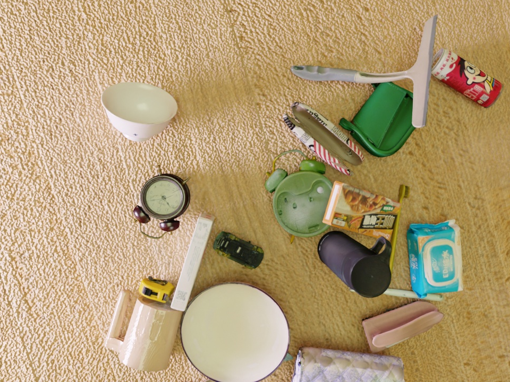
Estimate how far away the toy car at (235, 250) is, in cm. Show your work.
Edge pixels: (215, 238), (262, 261)
Physical size ≈ 9.2 cm
Apparent size = √((262 − 215)² + (261 − 238)²) = 52 px
Focal length ≈ 490 px
Depth = focal length × physical size / apparent size = 490 × 9.2 / 52 = 86.7 cm
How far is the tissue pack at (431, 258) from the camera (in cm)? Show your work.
Edge pixels: (424, 223), (424, 297)
Physical size ≈ 13.7 cm
Apparent size = 297 − 223 = 74 px
Depth = focal length × physical size / apparent size = 490 × 13.7 / 74 = 90.7 cm
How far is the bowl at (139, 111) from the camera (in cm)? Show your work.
Edge pixels: (102, 106), (177, 106)
Physical size ≈ 12.5 cm
Apparent size = 177 − 102 = 75 px
Depth = focal length × physical size / apparent size = 490 × 12.5 / 75 = 81.7 cm
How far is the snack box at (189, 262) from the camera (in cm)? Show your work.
Edge pixels: (207, 215), (177, 310)
Physical size ≈ 17.0 cm
Apparent size = √((207 − 177)² + (310 − 215)²) = 100 px
Depth = focal length × physical size / apparent size = 490 × 17.0 / 100 = 83.3 cm
